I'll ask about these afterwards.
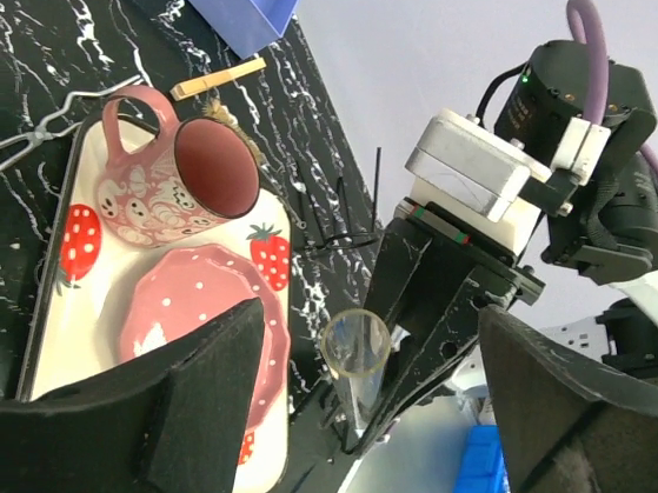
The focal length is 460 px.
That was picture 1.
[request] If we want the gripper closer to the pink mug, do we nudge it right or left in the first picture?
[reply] Left
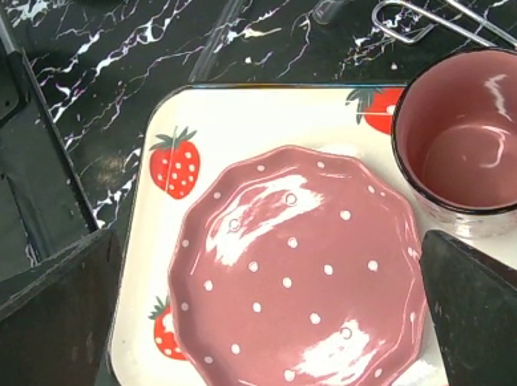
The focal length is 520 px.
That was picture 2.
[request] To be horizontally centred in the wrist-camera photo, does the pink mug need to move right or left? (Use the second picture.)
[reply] Left
